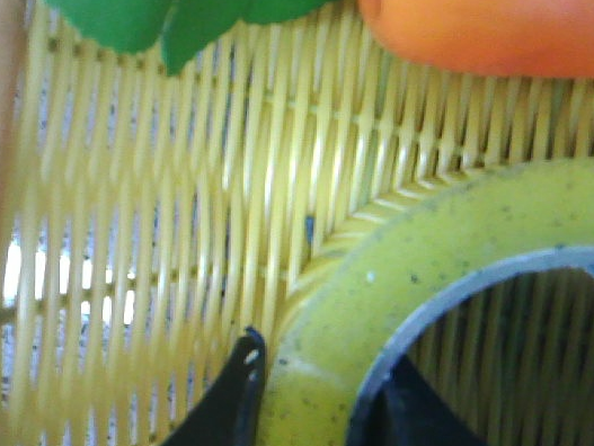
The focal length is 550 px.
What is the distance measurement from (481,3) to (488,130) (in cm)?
4.1

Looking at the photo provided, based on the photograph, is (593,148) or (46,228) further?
(593,148)

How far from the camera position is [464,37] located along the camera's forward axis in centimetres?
11.9

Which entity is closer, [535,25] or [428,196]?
[428,196]

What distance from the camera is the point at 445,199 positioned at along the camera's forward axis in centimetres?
7.9

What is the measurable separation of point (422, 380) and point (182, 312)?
2.54 inches

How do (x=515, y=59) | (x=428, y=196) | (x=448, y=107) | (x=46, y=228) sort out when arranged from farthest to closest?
(x=448, y=107)
(x=515, y=59)
(x=46, y=228)
(x=428, y=196)

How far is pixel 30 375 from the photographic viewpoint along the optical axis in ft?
0.341

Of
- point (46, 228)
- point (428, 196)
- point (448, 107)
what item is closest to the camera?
point (428, 196)

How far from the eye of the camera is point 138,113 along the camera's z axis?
4.63 inches

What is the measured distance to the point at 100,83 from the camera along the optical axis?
0.108 m

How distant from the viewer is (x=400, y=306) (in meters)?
0.081

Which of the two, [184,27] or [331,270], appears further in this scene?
[184,27]

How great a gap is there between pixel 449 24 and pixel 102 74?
2.82 inches

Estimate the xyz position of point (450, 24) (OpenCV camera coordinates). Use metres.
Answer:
(0.032, -0.042, 0.117)

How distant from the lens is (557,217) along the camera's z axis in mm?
79

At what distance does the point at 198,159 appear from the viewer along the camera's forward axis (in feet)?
0.439

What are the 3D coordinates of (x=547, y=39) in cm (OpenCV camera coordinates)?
(5.3, -3.9, 11.8)

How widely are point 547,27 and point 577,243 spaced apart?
5.8 centimetres

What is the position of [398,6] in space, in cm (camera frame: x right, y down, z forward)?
(2.1, -4.5, 11.6)

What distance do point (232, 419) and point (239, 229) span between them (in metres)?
0.065

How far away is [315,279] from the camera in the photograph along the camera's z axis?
97 mm
